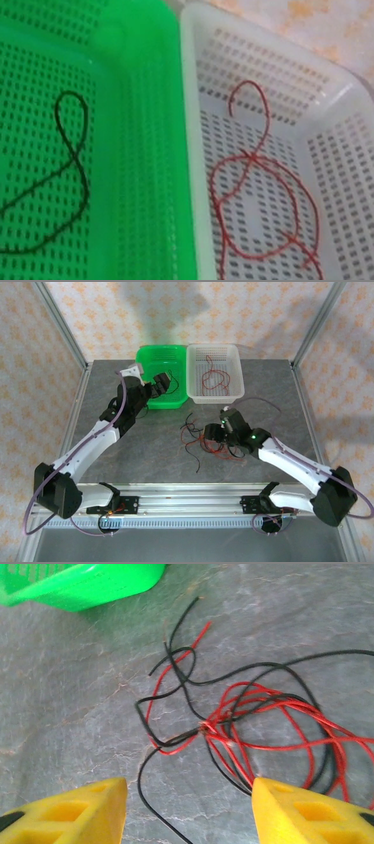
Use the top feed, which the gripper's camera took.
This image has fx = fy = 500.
Input: Straight-line distance, the surface at (x=299, y=173) to the surface at (x=31, y=214) in cm? Roughly is fine.
Output: I'd say 33 centimeters.
Input: depth of the surface at (x=31, y=214)
(Unit: cm) Roughly is fine.
Output: About 39 centimeters from the camera.
Input: If I drew a straight line from the surface at (x=208, y=70) to the surface at (x=339, y=195), how long would it be in cm? Roughly is fine.
Output: It's about 20 centimeters.
